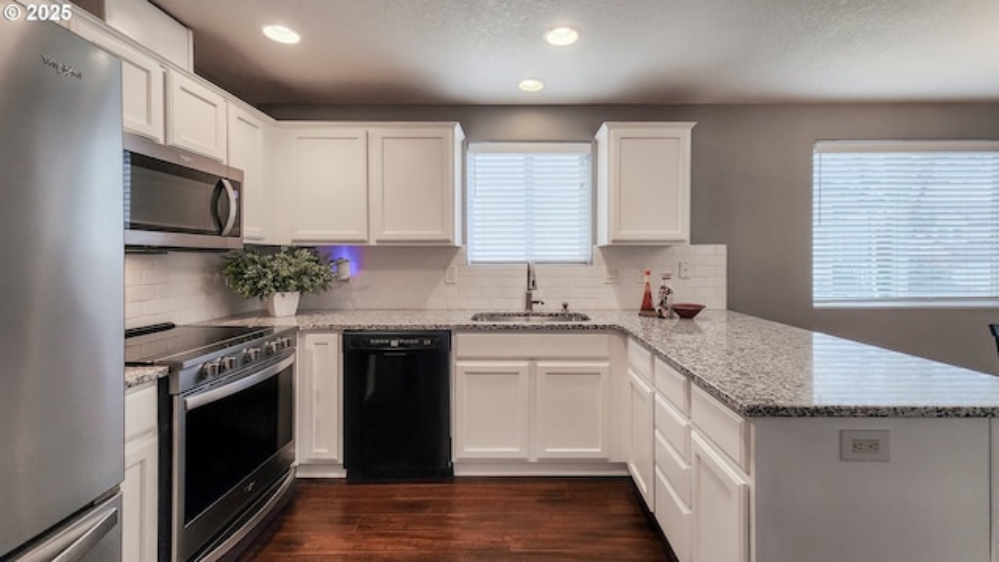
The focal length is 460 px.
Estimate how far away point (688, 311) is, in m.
2.691
